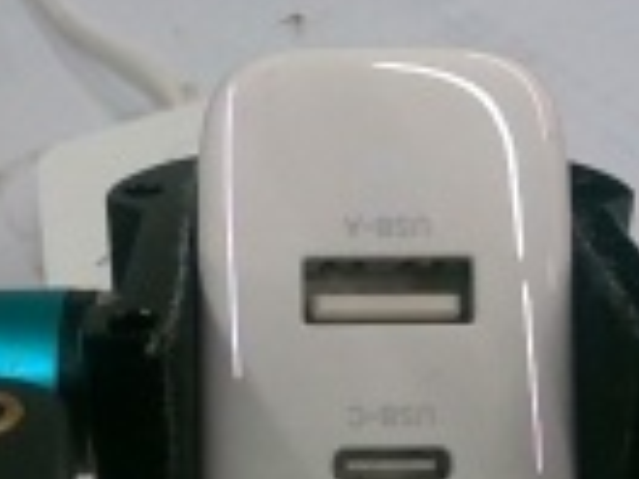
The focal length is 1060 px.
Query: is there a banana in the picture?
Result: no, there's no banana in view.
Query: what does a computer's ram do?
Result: it temporarily holds the data and programs the computer is using so they can be reached quickly.
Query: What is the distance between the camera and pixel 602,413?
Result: 0.092 m
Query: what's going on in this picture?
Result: a shiny white charger with usb-a and usb-c ports sits between two dark gripper fingers, with a white object and a cable behind it.
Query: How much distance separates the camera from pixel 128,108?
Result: 0.356 m
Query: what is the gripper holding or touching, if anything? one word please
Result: charger
